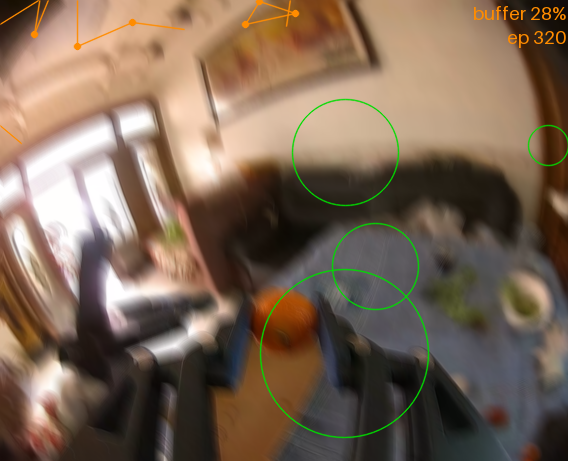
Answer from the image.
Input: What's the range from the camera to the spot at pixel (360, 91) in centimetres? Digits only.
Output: 122
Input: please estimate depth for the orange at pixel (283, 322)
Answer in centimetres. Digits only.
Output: 10
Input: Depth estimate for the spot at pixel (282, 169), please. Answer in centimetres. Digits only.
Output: 201
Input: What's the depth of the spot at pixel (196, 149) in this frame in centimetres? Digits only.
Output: 266
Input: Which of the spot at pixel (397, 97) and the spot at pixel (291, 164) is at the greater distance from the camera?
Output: spot at pixel (291, 164)
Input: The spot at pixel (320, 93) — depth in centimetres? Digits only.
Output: 140
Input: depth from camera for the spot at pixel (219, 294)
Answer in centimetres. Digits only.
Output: 181
